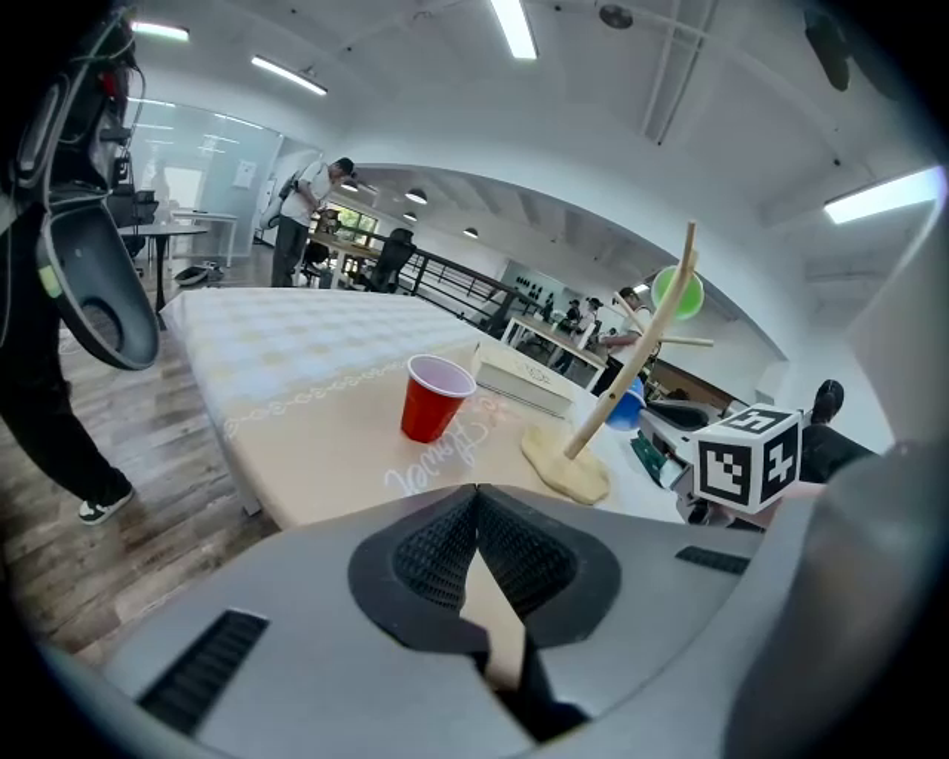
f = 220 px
> Estimate the physical length of the red cup from the picture.
92 mm
> Quick check: width of the red cup?
56 mm
